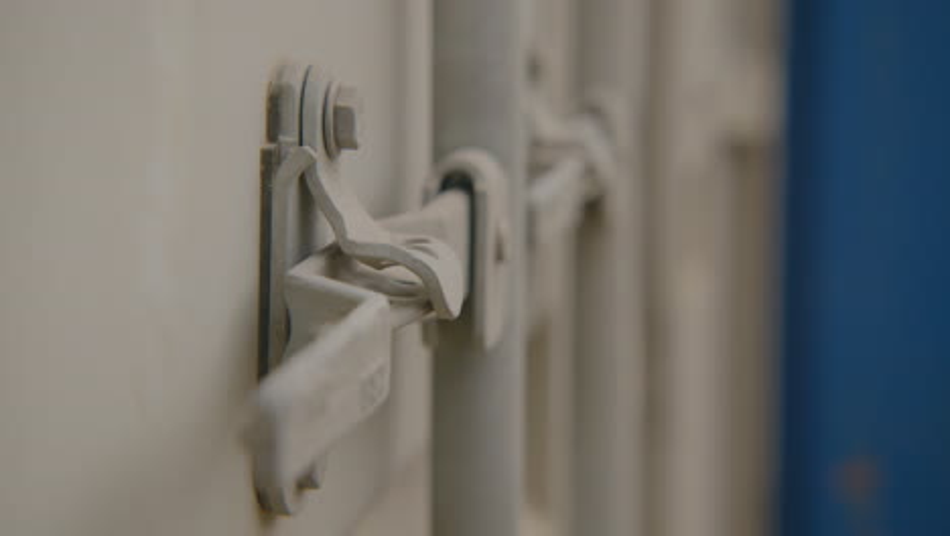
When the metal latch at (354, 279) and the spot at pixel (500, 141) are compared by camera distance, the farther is the spot at pixel (500, 141).
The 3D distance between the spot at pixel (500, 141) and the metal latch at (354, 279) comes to 5.3 inches.
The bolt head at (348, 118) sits 20.8 inches from the camera.
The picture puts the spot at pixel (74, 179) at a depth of 17.0 inches.
